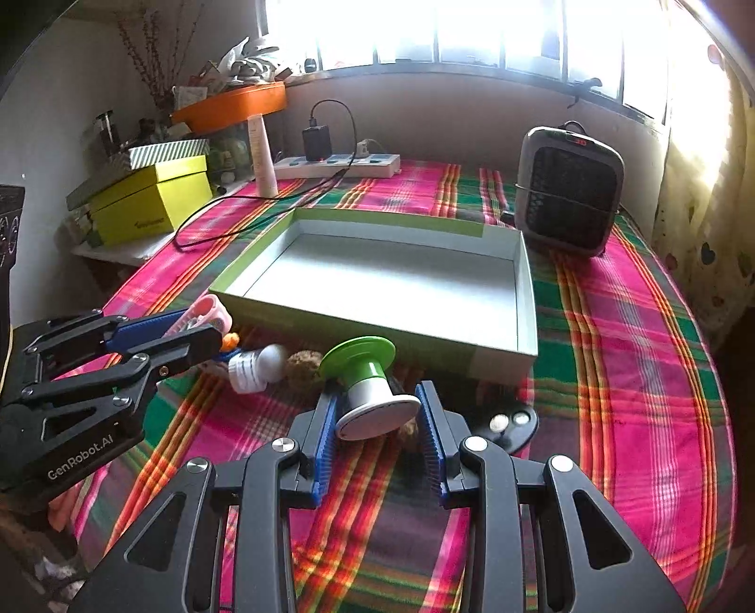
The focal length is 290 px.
For a two-finger grasp, how wide is the white roller bottle at column 257, row 365?
A) 2.7 centimetres B) 4.8 centimetres
Answer: A)
The orange tray at column 231, row 106 or the yellow box at column 151, row 202: which one is farther away from the camera?
A) the orange tray B) the yellow box
Answer: A)
